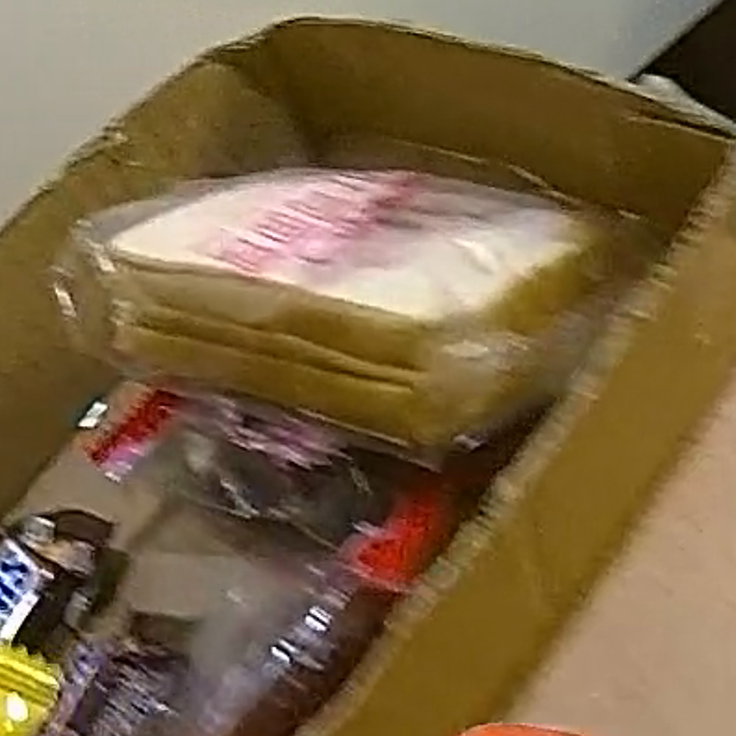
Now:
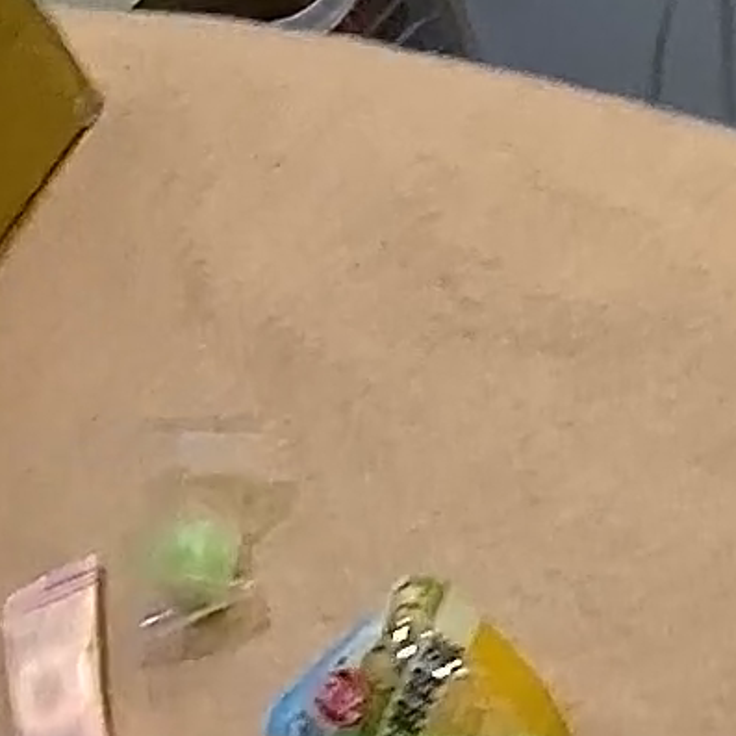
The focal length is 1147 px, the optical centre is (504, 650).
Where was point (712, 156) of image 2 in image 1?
out of view
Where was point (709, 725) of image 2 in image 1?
out of view
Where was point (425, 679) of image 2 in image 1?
out of view
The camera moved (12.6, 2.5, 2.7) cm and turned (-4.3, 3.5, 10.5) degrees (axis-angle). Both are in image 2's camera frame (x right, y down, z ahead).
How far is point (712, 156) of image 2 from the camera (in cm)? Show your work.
In image 1: out of view, so can't triangulate
Depth by eye ≈ 19.3 cm
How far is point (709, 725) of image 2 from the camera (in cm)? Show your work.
In image 1: out of view, so can't triangulate
Depth by eye ≈ 15.9 cm
